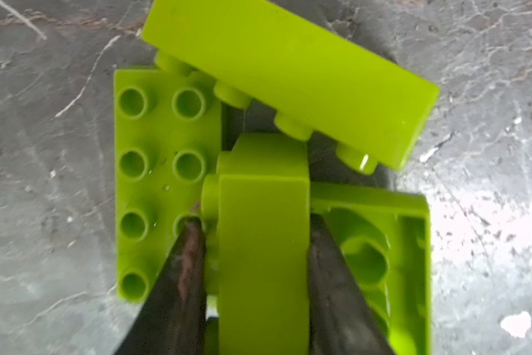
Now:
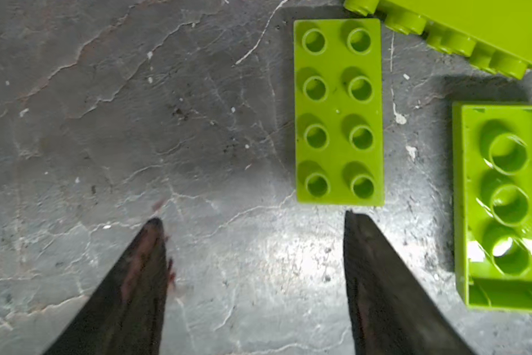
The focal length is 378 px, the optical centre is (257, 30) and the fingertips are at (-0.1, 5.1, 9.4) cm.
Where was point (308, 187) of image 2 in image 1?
[123, 286]
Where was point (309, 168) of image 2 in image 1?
[126, 262]
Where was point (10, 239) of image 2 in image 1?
out of view
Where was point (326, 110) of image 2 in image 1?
[144, 190]
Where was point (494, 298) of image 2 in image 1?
out of view
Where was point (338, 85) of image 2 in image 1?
[159, 160]
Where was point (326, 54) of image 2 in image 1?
[146, 119]
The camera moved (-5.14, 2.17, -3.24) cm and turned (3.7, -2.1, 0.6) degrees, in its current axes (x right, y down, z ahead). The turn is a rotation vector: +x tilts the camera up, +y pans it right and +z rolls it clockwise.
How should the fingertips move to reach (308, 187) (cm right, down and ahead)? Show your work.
Match in image 1: (123, 286)
Lens distortion: small
Without the rotation = (123, 286) rotated by (-3.7, 2.1, -0.6) degrees = (135, 321)
Disparity in x = 135 - 308 = -173 px
Pixels from centre = 135 - 257 = -122 px
Depth = (focal length × move right - pixels from centre × move ahead) / disparity = (378 × (-5.14) - (-122) × (-3.24)) / (-173) = (-1942.92 - 395.28) / (-173) = -2338.2 / (-173) = 13.5 cm
Right of the camera ≈ 1.8 cm
Down from the camera ≈ 5.2 cm
From the fingertips = (right, down, depth) - fingertips = (1.8, 5.2, 13.5) - (-0.1, 5.1, 9.4) = (1.9, 0.1, 4.1) cm
Would the fingertips close on that exact spot? no
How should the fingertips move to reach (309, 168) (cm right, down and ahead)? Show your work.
Match in image 1: (126, 262)
Lens distortion: small
Without the rotation = (126, 262) rotated by (-3.7, 2.1, -0.6) degrees = (139, 295)
Disparity in x = 139 - 309 = -170 px
Pixels from centre = 139 - 257 = -118 px
Depth = (focal length × move right - pixels from centre × move ahead) / disparity = (378 × (-5.14) - (-118) × (-3.24)) / (-170) = (-1942.92 - 382.32) / (-170) = -2325.24 / (-170) = 13.7 cm
Right of the camera ≈ 1.9 cm
Down from the camera ≈ 4.6 cm
From the fingertips = (right, down, depth) - fingertips = (1.9, 4.6, 13.7) - (-0.1, 5.1, 9.4) = (2.0, -0.5, 4.3) cm
Would the fingertips close on that exact spot? no
